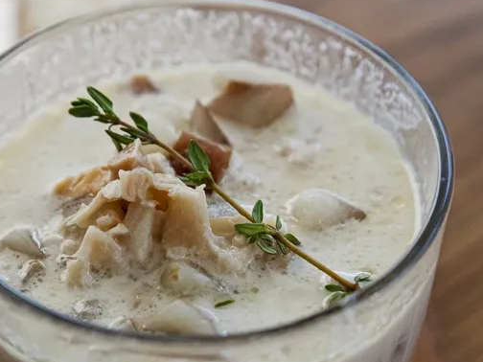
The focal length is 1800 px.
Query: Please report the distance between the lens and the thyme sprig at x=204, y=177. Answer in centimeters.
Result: 27.9 centimeters
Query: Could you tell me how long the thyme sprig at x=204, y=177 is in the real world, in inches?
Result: 2.1 inches
